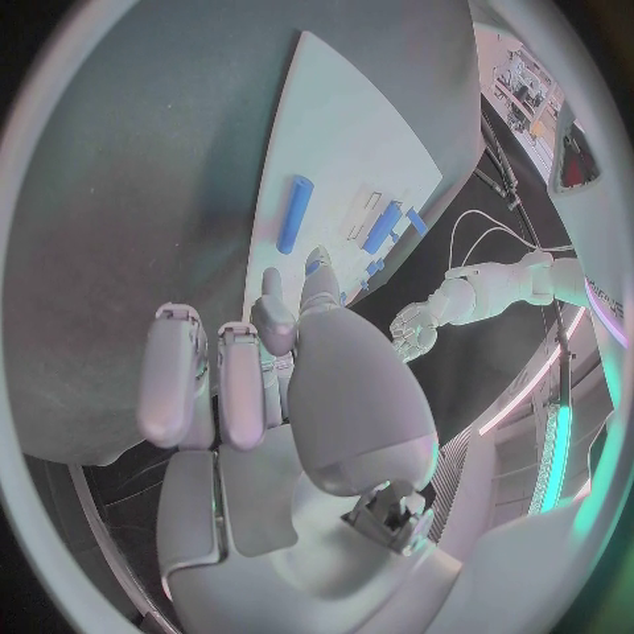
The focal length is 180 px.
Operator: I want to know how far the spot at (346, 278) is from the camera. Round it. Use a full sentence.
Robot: The distance between the camera and the spot at (346, 278) comes out to 34 cm.
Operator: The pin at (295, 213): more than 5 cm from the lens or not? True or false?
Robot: true
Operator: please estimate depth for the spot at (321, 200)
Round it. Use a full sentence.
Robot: The picture puts the spot at (321, 200) at a depth of 14 cm.
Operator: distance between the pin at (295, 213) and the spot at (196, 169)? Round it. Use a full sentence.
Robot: Measured in 3D, the distance from the pin at (295, 213) to the spot at (196, 169) is 7 cm.
